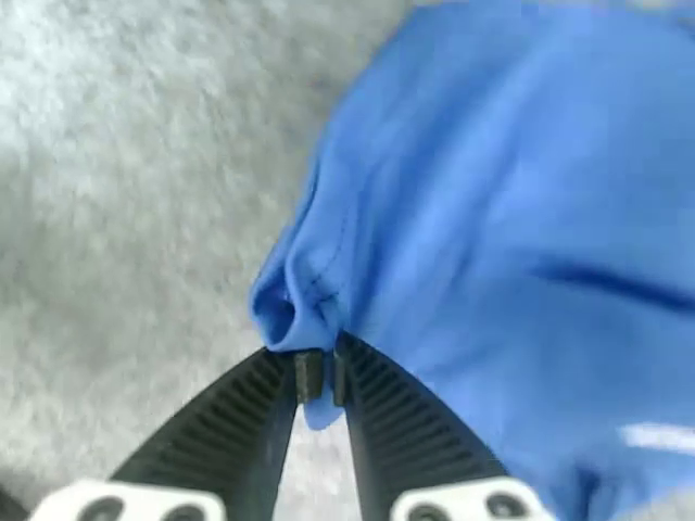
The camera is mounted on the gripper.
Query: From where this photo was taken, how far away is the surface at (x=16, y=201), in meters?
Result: It's 0.160 m away.
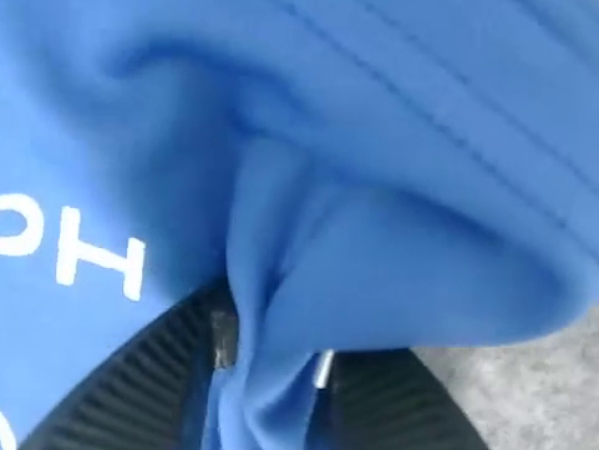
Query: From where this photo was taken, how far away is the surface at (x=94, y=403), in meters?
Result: It's 0.090 m away.
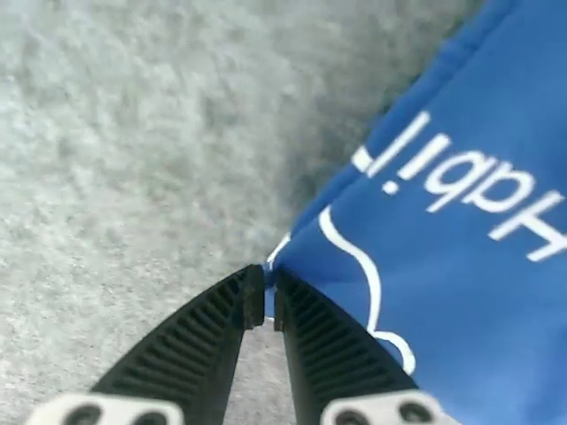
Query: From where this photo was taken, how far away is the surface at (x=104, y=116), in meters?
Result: It's 0.115 m away.
